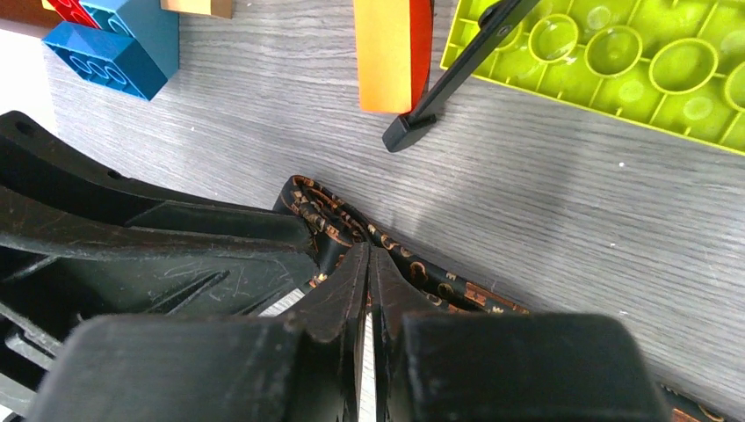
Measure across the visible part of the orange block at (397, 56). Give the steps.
Physical span ≈ 2.8 cm
Endpoints: (357, 56), (430, 56)
Span in pixels = 430 - 357 = 73 px
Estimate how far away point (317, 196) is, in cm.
18.8
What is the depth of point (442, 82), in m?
0.113
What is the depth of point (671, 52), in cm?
9.6
